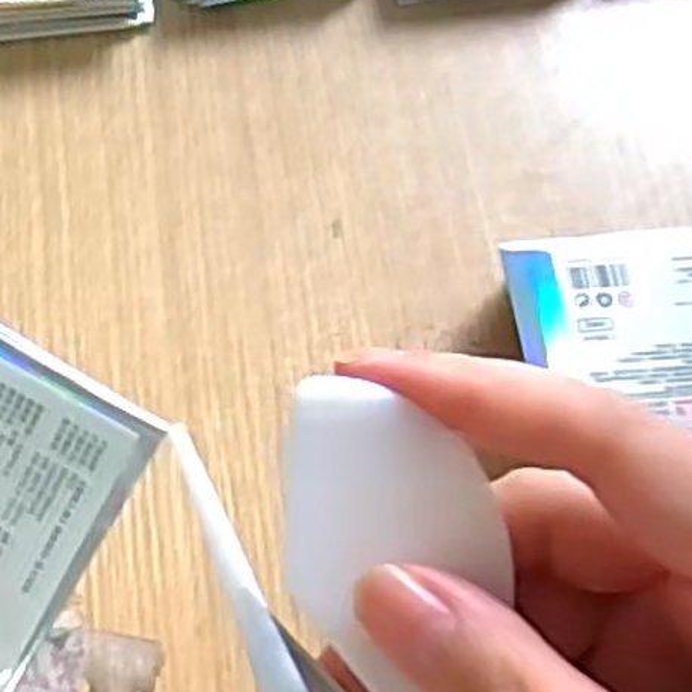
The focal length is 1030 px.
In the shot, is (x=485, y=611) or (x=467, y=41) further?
(x=467, y=41)

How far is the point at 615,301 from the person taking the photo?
0.930 feet

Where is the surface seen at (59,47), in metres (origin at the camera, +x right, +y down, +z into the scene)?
(-0.095, -0.099, 0.329)

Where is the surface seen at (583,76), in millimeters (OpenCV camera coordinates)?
(79, -90, 343)

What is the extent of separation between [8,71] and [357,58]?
115 millimetres

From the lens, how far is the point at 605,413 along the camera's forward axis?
16.1cm

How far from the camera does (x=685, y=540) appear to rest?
159 millimetres

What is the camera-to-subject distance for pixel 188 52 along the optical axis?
13.11 inches

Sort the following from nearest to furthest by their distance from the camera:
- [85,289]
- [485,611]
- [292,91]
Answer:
[485,611] → [85,289] → [292,91]

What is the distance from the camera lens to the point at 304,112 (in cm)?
32.7

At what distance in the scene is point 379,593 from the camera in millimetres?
165

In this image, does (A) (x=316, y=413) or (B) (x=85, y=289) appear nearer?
(A) (x=316, y=413)

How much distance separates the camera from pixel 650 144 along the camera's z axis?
1.092ft

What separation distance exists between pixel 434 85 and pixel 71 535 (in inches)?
8.77

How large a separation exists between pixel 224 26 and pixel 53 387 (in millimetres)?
212

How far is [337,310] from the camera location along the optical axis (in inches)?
11.82

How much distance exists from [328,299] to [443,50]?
0.336 ft

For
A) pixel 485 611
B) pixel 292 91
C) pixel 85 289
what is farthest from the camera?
pixel 292 91

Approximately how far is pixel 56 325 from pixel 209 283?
46mm

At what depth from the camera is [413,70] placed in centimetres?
33.9

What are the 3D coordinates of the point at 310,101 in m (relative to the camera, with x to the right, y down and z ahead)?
(-0.011, -0.079, 0.329)

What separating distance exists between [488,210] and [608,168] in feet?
0.138

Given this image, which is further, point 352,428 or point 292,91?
point 292,91
